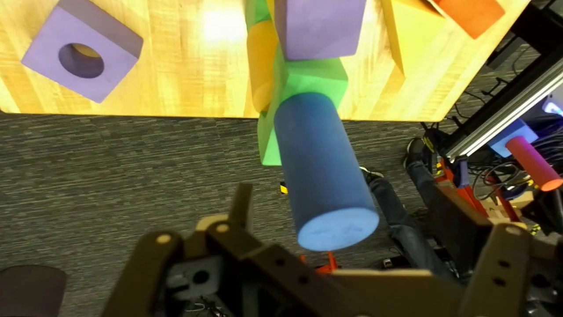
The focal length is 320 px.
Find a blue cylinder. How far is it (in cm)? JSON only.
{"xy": [331, 200], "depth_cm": 13.9}
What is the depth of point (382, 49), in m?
0.39
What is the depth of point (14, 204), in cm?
229.9
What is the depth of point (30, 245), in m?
2.73
